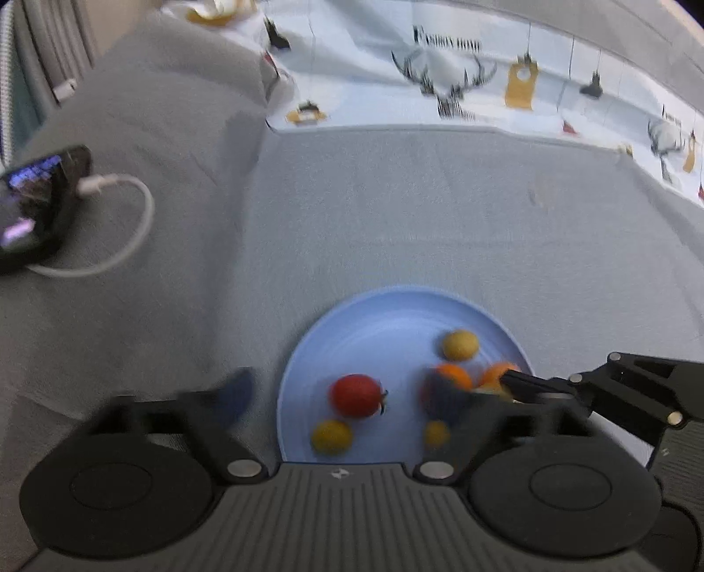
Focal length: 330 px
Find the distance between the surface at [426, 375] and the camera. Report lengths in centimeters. I'd say 23.3 centimeters.
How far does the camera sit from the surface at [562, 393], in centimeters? The surface at [562, 393] sits about 12.8 centimeters away.
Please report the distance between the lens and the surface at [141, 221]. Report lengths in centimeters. I'd say 15.9 centimeters.
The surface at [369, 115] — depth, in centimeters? 43.2 centimeters or so.
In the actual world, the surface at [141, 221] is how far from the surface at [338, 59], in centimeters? Estimated: 42.7 centimeters.
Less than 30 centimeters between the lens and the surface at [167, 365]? Yes
